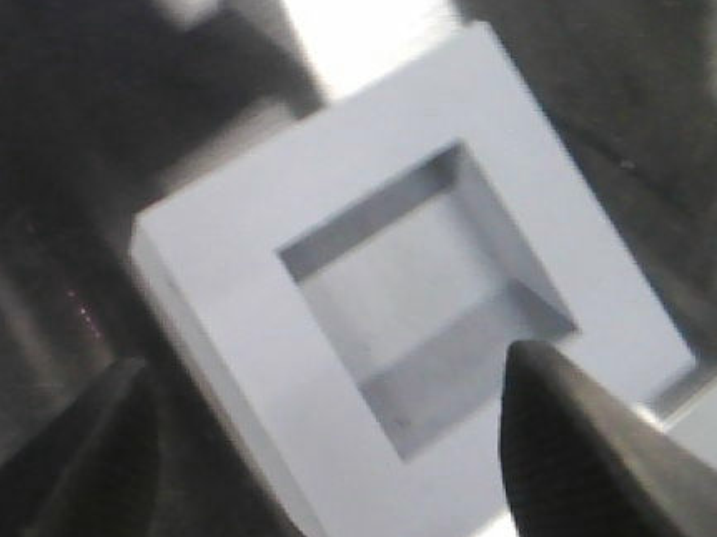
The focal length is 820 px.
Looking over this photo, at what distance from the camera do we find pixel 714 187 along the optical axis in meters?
0.286

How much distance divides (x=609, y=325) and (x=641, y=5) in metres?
0.144

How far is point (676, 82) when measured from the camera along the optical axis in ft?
0.919

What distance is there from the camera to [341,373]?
168 mm

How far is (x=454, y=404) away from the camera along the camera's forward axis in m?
0.175

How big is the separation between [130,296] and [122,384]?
12.9 centimetres

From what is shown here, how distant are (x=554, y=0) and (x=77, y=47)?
6.02 inches

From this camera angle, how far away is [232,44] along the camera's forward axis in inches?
9.48

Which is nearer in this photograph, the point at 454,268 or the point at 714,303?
the point at 454,268

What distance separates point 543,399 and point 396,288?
84 mm

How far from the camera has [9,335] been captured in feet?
0.723

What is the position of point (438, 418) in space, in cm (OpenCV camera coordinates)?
(1.6, 3.1, 17.4)

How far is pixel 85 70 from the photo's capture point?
0.751 ft

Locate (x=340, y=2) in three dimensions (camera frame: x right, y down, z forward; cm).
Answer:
(-0.5, -8.3, 25.0)

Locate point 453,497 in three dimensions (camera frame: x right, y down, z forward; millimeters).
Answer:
(19, 46, 172)

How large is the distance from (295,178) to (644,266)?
0.156 metres

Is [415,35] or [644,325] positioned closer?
[644,325]

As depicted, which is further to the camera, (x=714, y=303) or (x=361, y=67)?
(x=714, y=303)

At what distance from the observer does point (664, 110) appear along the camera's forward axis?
27.9 cm

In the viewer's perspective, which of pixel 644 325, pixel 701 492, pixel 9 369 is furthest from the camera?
pixel 9 369

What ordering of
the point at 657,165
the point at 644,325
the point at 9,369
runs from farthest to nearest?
the point at 657,165 → the point at 9,369 → the point at 644,325

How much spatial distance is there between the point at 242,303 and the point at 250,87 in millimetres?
100

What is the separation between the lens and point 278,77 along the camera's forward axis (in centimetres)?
24.4
